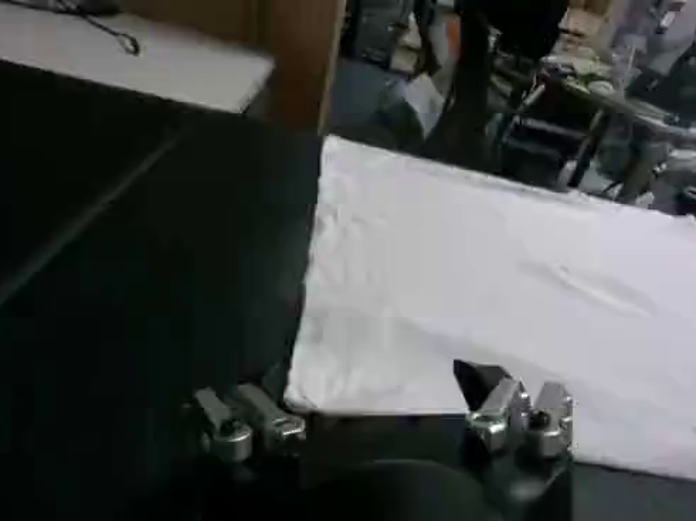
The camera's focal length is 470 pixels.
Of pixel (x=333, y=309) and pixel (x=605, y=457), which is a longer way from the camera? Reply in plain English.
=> Of pixel (x=333, y=309) and pixel (x=605, y=457), the more remote from the camera is pixel (x=333, y=309).
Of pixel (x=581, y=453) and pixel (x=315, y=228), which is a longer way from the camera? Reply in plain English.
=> Of pixel (x=581, y=453) and pixel (x=315, y=228), the more remote from the camera is pixel (x=315, y=228).
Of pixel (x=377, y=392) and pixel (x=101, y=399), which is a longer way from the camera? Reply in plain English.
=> Of pixel (x=377, y=392) and pixel (x=101, y=399), the more remote from the camera is pixel (x=377, y=392).
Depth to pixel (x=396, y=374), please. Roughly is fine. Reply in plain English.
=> Measured from the camera, pixel (x=396, y=374) is 32 cm away.
